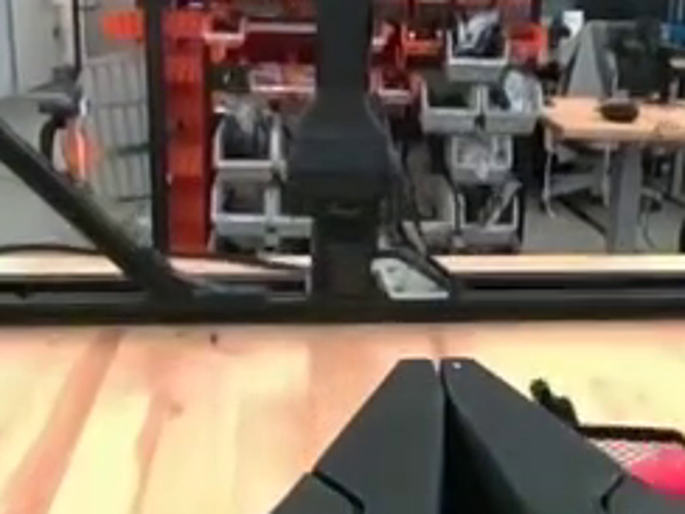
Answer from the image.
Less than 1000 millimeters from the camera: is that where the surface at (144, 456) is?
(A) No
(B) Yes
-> B
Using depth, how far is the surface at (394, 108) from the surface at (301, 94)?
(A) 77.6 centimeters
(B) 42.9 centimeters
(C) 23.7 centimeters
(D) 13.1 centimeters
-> C
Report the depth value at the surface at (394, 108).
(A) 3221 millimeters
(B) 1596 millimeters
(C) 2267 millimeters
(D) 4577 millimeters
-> C
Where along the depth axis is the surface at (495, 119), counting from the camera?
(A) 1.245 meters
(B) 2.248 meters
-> B
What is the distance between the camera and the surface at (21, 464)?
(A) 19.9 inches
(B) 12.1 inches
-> A
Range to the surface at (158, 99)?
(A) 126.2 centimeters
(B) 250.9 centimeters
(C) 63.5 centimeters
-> B
